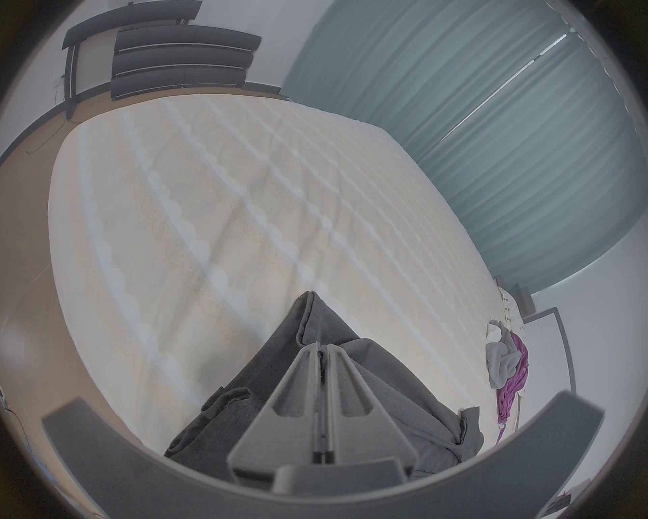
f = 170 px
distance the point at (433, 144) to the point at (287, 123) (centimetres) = 135.9
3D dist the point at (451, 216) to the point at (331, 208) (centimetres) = 95.0
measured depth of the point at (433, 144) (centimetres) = 109.2
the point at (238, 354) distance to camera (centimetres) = 12.5
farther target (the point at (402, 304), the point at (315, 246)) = point at (402, 304)
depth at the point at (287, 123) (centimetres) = 33.5
